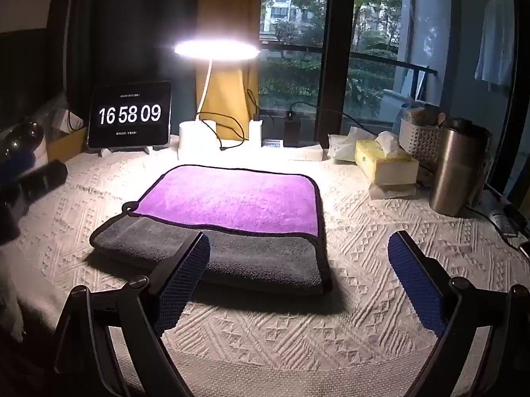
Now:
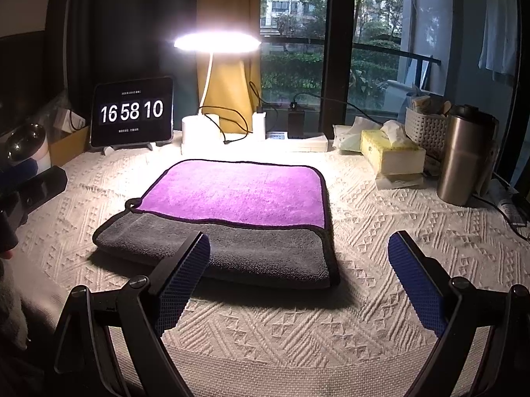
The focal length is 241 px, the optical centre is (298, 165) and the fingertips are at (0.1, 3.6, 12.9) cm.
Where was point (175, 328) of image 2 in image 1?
[171, 330]
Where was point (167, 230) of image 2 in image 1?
[164, 234]
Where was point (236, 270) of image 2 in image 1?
[231, 275]
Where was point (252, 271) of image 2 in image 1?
[247, 276]
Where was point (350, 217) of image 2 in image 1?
[343, 226]
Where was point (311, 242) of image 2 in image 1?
[305, 250]
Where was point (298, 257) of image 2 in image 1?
[292, 264]
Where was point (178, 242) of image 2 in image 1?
[175, 246]
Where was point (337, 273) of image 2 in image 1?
[330, 280]
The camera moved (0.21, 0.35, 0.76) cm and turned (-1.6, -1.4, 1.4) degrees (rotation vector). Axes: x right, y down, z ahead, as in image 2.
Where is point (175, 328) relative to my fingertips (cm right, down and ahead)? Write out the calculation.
Same point in image 1: (171, 330)
Lens distortion: too large to triangulate
Depth by eye ≈ 15.6 cm
Right of the camera ≈ -10.9 cm
Down from the camera ≈ 14.6 cm
Offset = (right, down, depth) - fingertips = (-10.9, 14.6, 15.6) - (0.1, 3.6, 12.9) = (-11.0, 11.0, 2.7) cm
If I closed now, would that point be between the fingertips? no
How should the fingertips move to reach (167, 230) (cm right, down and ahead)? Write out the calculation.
Same point in image 1: (164, 234)
Lens distortion: too large to triangulate
Depth by eye ≈ 26.3 cm
Right of the camera ≈ -16.5 cm
Down from the camera ≈ 8.3 cm
Offset = (right, down, depth) - fingertips = (-16.5, 8.3, 26.3) - (0.1, 3.6, 12.9) = (-16.6, 4.7, 13.4) cm
If I closed now, would that point be between the fingertips? no
